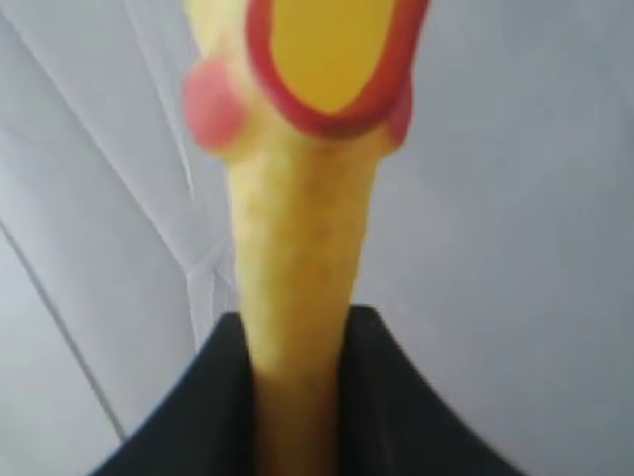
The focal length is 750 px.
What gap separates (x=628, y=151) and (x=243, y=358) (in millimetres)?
353

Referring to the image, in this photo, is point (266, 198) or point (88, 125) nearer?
point (266, 198)

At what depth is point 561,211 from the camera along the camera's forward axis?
420mm

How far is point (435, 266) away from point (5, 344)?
0.293 metres

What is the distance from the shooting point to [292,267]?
90mm

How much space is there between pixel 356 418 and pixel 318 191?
28 mm

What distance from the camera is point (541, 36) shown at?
0.389m

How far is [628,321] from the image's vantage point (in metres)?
0.434

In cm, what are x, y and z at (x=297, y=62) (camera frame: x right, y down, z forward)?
(-0.2, -1.8, 7.8)

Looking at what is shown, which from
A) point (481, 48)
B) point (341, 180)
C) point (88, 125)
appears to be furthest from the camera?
point (88, 125)

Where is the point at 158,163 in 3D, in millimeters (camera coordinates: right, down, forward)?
(-96, -45, 452)

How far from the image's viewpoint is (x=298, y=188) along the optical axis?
85mm

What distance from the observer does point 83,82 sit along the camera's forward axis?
1.454ft

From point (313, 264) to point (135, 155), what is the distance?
1.256 ft

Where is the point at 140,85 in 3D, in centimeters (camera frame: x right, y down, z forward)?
(-10.4, -9.0, 43.7)

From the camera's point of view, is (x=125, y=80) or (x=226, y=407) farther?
(x=125, y=80)

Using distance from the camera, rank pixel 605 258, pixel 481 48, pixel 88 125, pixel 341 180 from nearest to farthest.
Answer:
pixel 341 180 → pixel 481 48 → pixel 605 258 → pixel 88 125

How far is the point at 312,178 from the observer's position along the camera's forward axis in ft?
0.275

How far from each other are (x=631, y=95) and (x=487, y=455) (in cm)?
35.9

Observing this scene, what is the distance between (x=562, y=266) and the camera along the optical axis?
0.430 m

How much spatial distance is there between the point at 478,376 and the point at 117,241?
23.5 centimetres

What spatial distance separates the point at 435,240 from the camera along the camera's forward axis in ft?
1.438
